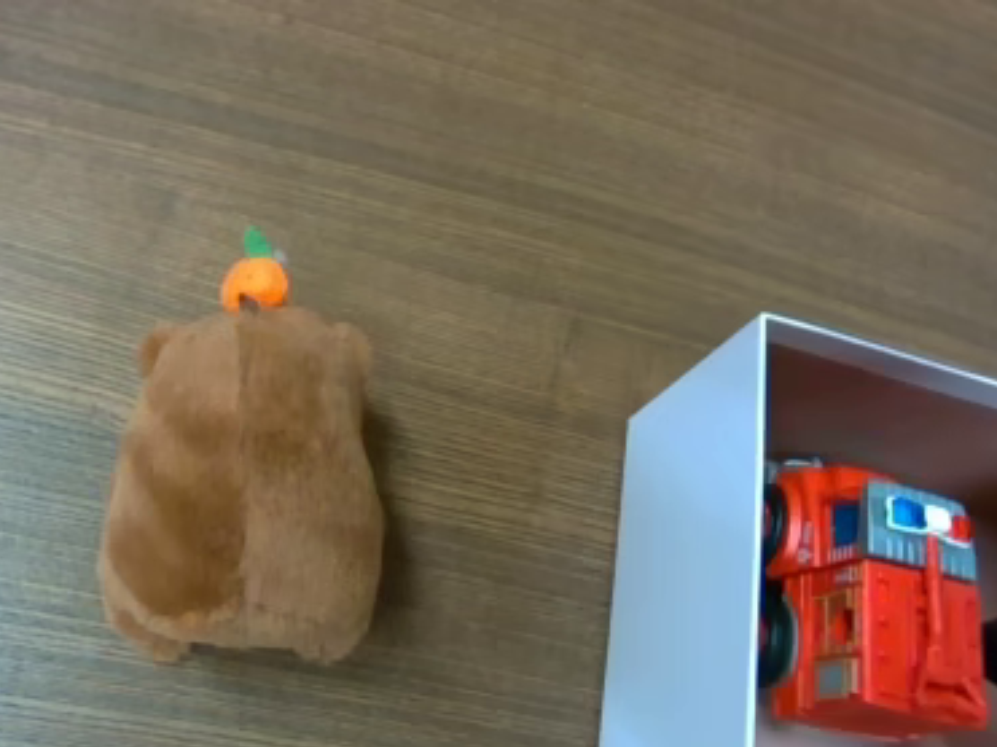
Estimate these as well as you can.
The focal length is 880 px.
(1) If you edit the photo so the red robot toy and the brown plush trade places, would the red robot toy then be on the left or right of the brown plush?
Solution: left
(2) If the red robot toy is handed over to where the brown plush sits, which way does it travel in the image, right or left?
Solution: left
